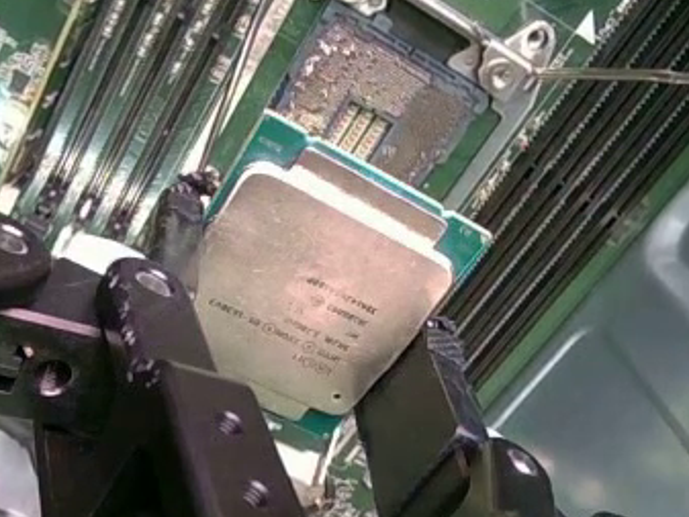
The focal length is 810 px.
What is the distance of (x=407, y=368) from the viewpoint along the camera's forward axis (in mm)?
148

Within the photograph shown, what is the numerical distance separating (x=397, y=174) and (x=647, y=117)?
0.069 m

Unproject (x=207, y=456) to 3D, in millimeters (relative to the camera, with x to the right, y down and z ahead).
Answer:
(-14, 20, 79)

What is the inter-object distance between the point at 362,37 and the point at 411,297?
0.329ft

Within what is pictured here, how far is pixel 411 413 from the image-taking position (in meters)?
0.140

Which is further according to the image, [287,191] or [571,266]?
[571,266]

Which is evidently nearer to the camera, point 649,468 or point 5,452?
point 649,468

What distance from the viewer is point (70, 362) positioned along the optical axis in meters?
0.105

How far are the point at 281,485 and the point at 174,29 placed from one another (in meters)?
0.162

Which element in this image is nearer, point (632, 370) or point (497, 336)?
point (632, 370)

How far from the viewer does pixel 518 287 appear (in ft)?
0.841

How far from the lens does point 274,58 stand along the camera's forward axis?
222mm

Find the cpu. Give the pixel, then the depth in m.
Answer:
(342,323), 0.146 m

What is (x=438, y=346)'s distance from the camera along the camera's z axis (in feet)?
0.482

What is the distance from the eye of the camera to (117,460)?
0.299 feet

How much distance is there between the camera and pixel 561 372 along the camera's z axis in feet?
0.852

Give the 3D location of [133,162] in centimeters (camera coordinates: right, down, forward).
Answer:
(-6.0, -2.7, 22.8)

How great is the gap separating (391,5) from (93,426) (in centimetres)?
14.9
